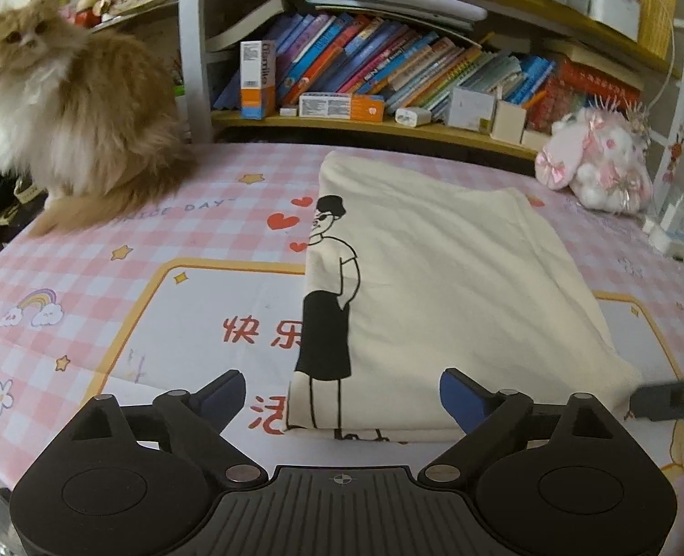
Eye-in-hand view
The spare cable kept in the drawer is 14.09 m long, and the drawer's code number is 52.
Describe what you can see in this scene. A piece of cloth with a printed figure lies on a table with a patterned cover, and a black gripper is in the foreground. A fluffy tan and white cat sits at the left. Behind the table is a shelf with a row of books and some small boxes.
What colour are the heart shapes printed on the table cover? The hearts are red.
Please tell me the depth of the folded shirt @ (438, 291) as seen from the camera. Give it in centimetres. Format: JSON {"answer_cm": 23.8}
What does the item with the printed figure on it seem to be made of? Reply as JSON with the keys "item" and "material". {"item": "item with a printed figure", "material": "fabric"}
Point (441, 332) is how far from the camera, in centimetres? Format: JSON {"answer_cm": 20.7}
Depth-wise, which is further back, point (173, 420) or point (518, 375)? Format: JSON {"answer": "point (518, 375)"}
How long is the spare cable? 14.09 m
